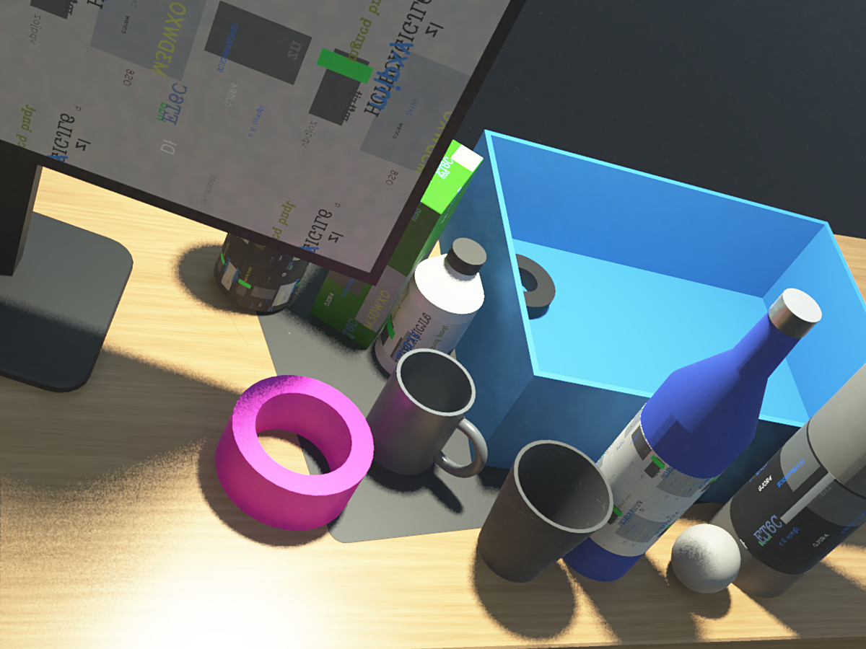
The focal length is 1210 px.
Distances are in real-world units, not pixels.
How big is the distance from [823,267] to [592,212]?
0.253 meters

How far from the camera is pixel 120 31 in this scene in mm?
769

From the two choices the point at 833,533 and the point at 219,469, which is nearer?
the point at 219,469

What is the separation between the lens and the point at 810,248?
1.282 metres

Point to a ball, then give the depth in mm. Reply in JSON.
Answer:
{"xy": [706, 558], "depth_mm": 980}

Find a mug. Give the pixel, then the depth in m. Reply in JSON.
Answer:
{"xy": [419, 427], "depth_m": 0.934}

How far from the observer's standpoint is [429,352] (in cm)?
96.5

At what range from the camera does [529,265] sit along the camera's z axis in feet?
3.895

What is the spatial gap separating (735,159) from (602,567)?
245.2 cm

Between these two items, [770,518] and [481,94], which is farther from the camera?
[481,94]

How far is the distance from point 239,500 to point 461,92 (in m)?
0.341

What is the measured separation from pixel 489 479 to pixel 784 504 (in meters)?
0.240

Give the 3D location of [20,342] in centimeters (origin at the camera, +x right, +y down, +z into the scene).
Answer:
(-30.8, 1.4, 90.3)

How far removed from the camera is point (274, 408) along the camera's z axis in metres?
0.931

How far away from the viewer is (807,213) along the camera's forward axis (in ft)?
10.480

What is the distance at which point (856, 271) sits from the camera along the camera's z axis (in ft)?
4.822

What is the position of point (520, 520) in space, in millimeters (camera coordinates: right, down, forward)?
(65, 145, 892)

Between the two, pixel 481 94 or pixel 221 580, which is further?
pixel 481 94

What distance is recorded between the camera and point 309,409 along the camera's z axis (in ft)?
3.082
